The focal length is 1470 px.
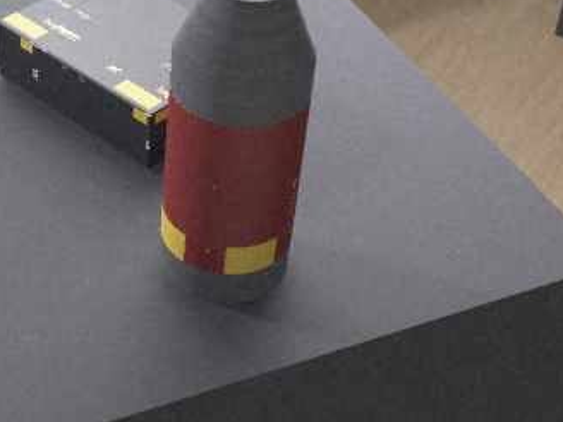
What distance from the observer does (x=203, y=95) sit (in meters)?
0.494

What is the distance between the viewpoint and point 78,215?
1.906 feet

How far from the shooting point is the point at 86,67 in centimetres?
61.0

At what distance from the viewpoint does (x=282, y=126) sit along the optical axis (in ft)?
1.652

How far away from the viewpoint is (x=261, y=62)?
1.599 feet
